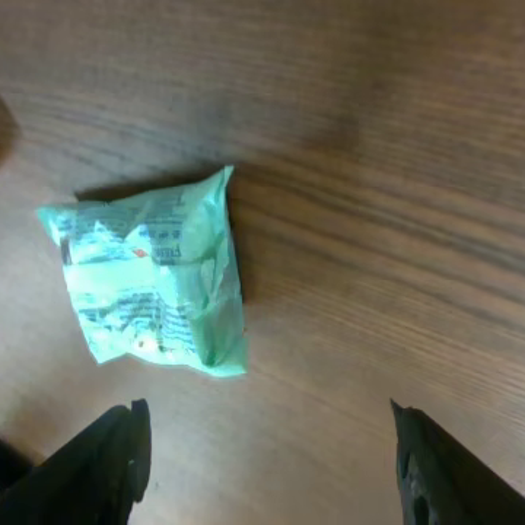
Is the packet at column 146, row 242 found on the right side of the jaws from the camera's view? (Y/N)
N

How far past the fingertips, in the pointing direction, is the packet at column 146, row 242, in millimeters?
76

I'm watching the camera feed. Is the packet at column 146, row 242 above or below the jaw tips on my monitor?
above

